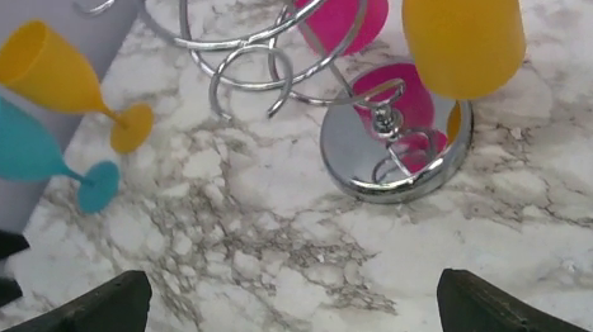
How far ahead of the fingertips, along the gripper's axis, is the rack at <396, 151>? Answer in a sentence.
The gripper's remaining advance to be level with the rack at <396, 151> is 25.0 centimeters.

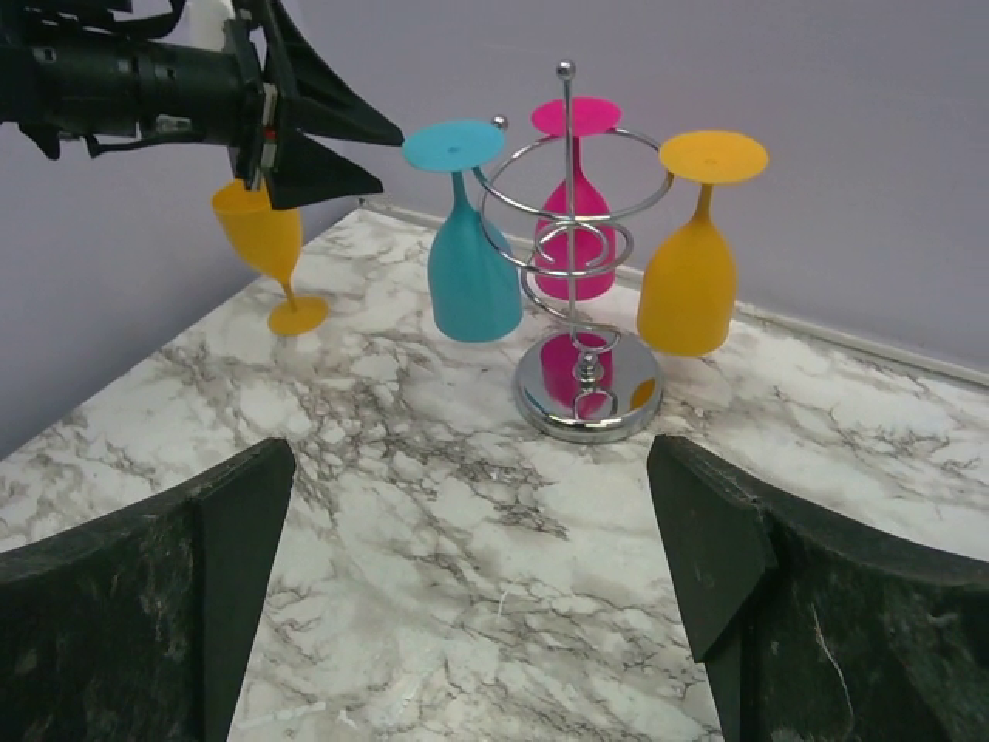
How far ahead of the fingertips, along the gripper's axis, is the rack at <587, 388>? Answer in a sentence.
The gripper's remaining advance to be level with the rack at <587, 388> is 28.0 centimeters.

